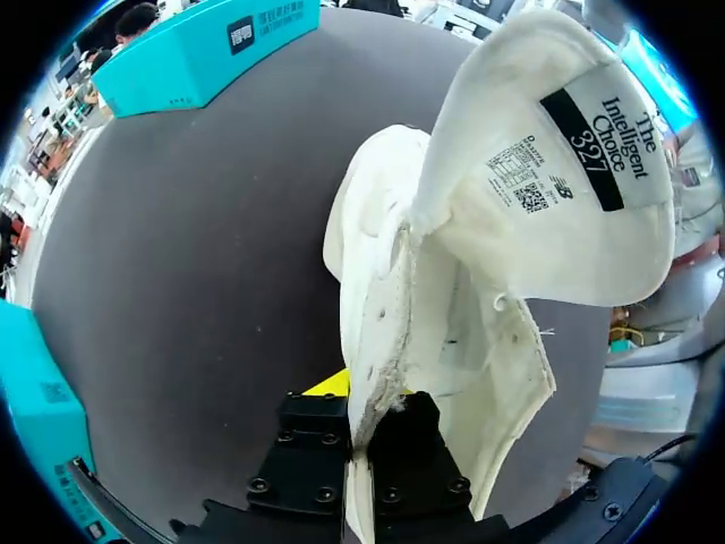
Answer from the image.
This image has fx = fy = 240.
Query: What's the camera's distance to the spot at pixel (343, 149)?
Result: I'd estimate 0.204 m.
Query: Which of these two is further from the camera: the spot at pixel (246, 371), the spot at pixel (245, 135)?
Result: The spot at pixel (245, 135) is farther.
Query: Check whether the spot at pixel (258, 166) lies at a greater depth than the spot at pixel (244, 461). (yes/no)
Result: Yes.
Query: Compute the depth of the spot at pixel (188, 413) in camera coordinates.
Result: That's 0.133 m.
